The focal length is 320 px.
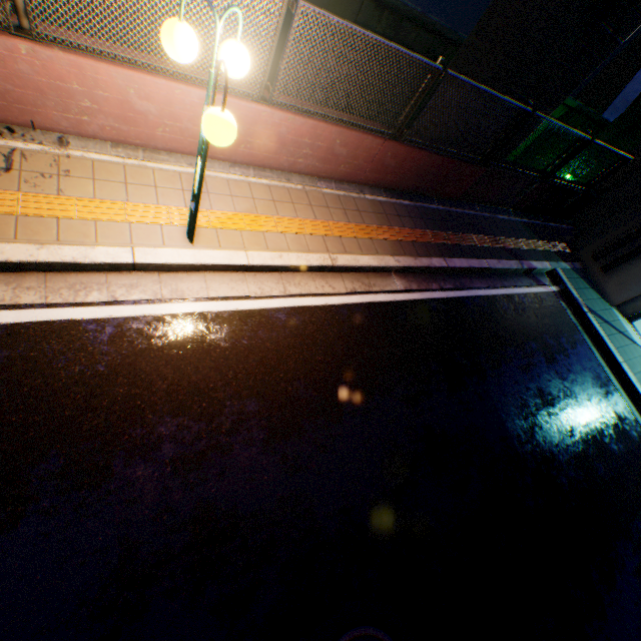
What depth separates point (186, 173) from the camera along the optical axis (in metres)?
4.71

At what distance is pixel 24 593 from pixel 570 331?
1009 cm

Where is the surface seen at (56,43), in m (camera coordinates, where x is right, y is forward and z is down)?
(-2.72, 3.30, -2.86)

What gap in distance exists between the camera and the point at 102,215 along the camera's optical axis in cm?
384

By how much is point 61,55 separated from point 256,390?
4.20 metres

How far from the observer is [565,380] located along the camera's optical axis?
6.73 m

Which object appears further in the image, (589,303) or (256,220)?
(589,303)

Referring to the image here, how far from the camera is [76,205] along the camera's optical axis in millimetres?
3756

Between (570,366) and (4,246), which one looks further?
(570,366)

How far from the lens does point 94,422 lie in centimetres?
304

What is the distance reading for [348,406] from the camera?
14.0 ft

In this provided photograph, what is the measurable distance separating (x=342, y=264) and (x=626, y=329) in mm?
8881

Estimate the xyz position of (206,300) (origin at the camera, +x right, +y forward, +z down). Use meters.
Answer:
(-1.46, 4.12, -0.25)

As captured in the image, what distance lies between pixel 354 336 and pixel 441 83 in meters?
4.11

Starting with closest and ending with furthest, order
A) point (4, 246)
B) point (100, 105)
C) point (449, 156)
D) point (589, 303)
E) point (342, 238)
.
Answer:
point (4, 246) → point (100, 105) → point (342, 238) → point (449, 156) → point (589, 303)

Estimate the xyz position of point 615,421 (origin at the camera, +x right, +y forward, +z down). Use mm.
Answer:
(6255, 6797, 2135)

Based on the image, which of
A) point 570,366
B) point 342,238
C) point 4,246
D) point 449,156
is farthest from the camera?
point 570,366

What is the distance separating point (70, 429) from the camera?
2939 mm

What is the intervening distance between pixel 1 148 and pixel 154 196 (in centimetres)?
161

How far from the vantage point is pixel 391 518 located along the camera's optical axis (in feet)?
12.5

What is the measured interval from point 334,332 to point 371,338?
25.6 inches

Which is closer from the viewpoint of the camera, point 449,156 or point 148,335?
point 148,335

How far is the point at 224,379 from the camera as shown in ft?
12.3
